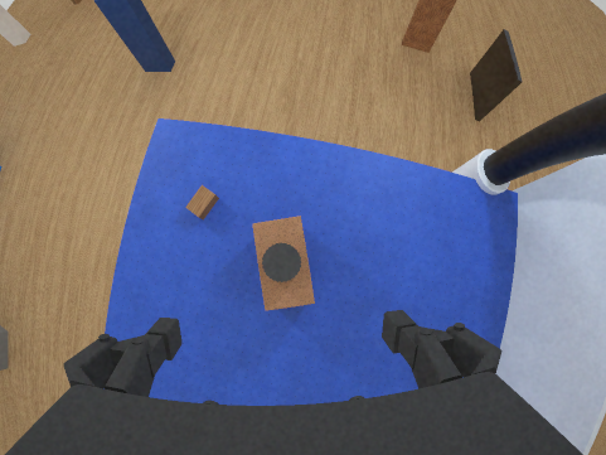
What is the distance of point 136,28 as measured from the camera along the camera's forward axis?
1.108m

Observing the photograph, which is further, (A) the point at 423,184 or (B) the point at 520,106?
(B) the point at 520,106

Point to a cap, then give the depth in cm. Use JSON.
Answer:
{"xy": [281, 262], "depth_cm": 35.7}

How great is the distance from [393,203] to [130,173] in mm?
1481

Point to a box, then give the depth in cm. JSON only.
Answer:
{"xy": [301, 282], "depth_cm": 38.2}

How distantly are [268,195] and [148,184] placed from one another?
9.12 inches

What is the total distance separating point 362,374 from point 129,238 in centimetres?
48.1

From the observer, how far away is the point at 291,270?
35.6 cm

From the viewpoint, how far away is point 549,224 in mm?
400

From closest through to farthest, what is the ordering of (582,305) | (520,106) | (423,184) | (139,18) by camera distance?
(582,305) → (423,184) → (139,18) → (520,106)

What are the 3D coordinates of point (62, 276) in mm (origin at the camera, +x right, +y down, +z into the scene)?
(-1431, 313, 1334)

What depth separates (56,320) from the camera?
50.87 inches

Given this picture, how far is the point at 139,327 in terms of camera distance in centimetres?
45.5

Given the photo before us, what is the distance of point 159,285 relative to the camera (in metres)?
0.467

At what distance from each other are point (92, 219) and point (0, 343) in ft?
4.208

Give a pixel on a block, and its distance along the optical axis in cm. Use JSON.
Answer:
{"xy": [202, 202], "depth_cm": 46.2}

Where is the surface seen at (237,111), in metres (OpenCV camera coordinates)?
(-0.350, -0.633, 1.494)

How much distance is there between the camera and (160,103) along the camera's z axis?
58.89 inches

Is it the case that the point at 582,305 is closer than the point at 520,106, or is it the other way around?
the point at 582,305

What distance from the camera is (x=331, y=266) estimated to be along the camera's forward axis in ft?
1.576
